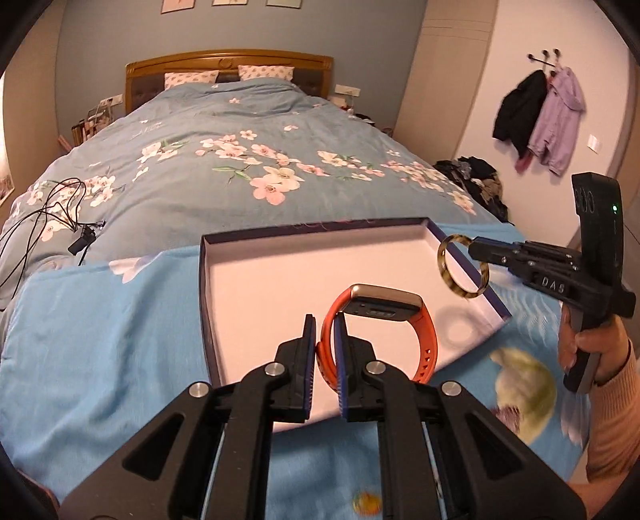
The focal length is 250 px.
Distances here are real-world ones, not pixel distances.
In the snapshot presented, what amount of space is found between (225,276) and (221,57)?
6.789 feet

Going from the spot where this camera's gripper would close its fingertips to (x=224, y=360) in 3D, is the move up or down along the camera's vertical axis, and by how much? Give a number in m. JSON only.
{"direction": "down", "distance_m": 0.046}

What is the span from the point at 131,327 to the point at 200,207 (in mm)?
278

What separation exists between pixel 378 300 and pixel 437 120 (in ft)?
7.557

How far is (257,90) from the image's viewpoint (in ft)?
4.503

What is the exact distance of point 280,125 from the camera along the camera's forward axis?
0.992 meters

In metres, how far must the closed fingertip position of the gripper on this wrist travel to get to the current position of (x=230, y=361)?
0.095

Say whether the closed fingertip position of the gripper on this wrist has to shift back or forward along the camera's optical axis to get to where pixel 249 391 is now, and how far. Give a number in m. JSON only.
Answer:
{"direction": "back", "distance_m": 0.069}

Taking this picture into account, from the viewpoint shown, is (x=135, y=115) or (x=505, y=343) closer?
(x=505, y=343)

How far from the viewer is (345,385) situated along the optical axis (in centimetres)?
6.9

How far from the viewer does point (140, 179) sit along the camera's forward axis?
42.5cm

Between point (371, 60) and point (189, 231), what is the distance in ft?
7.820

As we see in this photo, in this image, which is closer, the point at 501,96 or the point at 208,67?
the point at 501,96

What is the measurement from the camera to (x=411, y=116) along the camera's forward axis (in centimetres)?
207.4

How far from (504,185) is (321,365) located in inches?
73.18

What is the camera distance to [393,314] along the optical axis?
134 mm

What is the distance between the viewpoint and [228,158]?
19.87 inches

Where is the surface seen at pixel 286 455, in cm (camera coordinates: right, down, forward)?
(-2.5, 13.5, 12.7)

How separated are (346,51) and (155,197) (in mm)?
2219

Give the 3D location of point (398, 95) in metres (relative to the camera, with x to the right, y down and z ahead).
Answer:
(0.787, -1.694, 2.086)

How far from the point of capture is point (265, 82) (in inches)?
55.72

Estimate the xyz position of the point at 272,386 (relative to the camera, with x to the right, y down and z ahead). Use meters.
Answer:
(-0.015, 0.039, 0.067)

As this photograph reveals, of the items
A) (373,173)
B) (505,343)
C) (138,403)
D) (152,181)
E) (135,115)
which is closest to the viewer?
(138,403)

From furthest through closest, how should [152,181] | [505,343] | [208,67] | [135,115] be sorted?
[208,67] → [135,115] → [152,181] → [505,343]

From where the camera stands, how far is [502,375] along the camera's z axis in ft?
0.631

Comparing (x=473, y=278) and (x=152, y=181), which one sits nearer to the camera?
(x=473, y=278)

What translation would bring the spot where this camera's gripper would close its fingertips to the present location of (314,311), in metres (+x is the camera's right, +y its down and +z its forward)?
(-0.007, 0.014, 0.091)
